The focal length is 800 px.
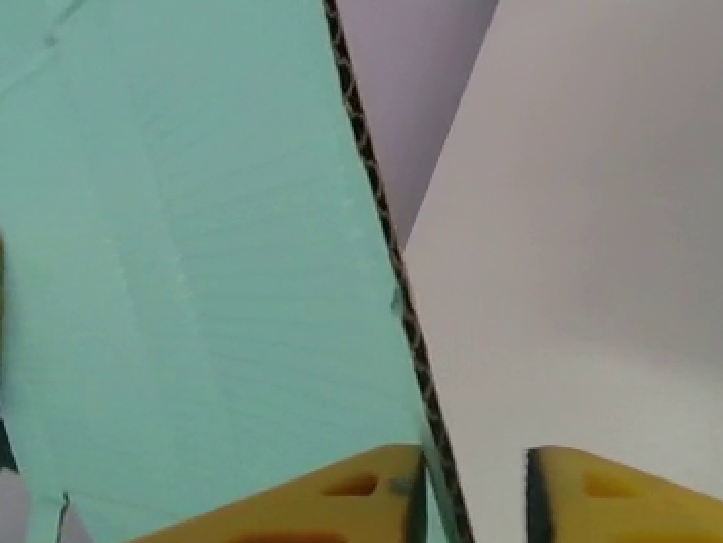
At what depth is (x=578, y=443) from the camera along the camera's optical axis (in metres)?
0.456

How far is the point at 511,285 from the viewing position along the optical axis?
1.956 feet

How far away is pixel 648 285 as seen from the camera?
0.445 metres

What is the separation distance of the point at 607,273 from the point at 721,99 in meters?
0.126

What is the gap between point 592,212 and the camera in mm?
525

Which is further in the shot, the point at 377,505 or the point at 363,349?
the point at 363,349

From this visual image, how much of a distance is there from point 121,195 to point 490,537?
1.320 feet

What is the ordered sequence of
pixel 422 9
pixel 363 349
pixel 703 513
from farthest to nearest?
1. pixel 422 9
2. pixel 363 349
3. pixel 703 513

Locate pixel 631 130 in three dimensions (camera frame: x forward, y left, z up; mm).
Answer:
(516, -182, 95)

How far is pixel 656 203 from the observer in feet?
1.524

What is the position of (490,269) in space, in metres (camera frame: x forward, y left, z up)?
(0.635, -0.103, 0.002)

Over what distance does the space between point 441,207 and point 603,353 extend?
13.48 inches

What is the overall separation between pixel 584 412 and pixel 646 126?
19.0 cm

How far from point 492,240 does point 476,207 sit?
2.35 inches

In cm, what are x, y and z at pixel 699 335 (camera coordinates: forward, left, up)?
(39.3, -17.2, -3.3)

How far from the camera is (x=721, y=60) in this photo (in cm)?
45.0

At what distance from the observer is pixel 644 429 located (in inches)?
16.15

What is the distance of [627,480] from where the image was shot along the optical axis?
0.264 ft

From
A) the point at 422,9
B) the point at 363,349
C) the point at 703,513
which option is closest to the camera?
the point at 703,513

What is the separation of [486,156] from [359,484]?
0.661m

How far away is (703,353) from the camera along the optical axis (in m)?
0.388

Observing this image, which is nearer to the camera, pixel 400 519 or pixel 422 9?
pixel 400 519

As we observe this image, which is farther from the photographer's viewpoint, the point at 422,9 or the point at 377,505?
the point at 422,9
